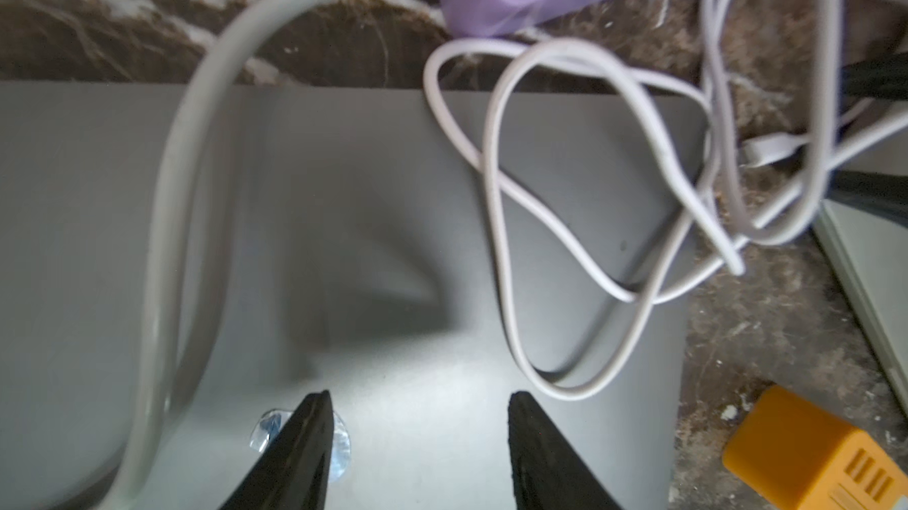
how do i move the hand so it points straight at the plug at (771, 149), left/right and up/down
Right: 15.4 cm; up: 4.7 cm.
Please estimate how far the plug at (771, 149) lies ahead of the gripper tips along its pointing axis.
8.2 cm.
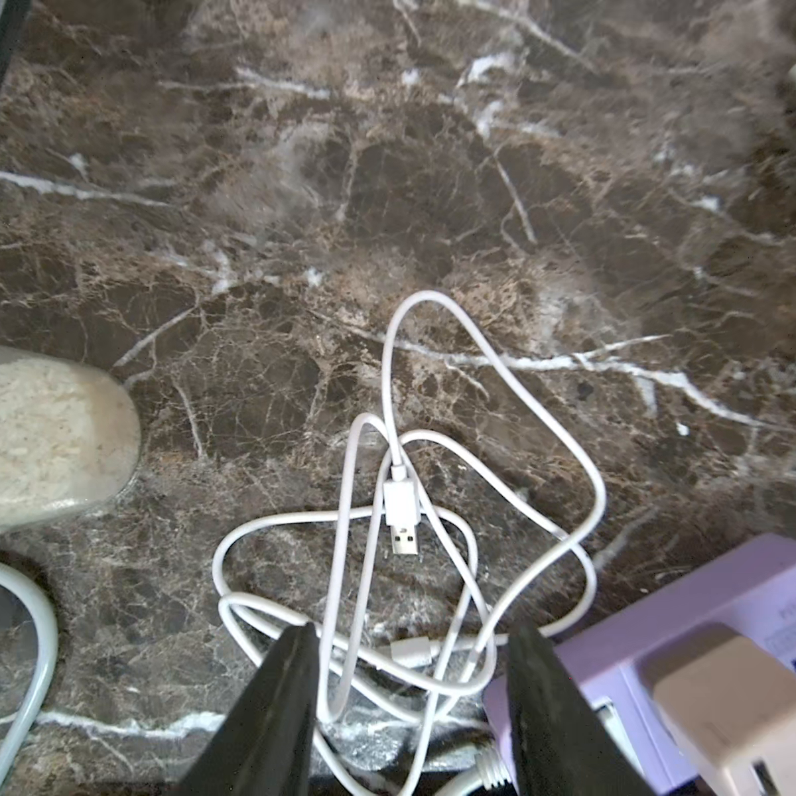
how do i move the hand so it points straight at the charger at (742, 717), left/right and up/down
Right: 10.3 cm; down: 5.6 cm.
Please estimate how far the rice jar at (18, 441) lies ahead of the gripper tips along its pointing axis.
6.1 cm.
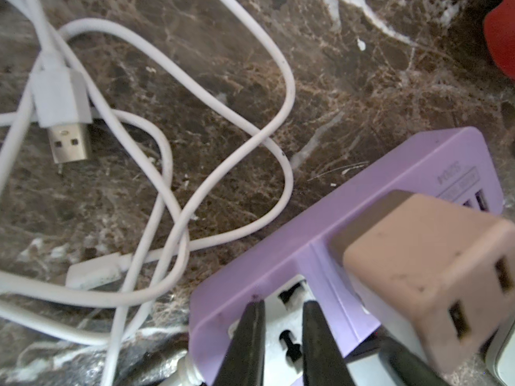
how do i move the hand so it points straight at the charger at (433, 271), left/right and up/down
Right: 3.9 cm; up: 3.5 cm.
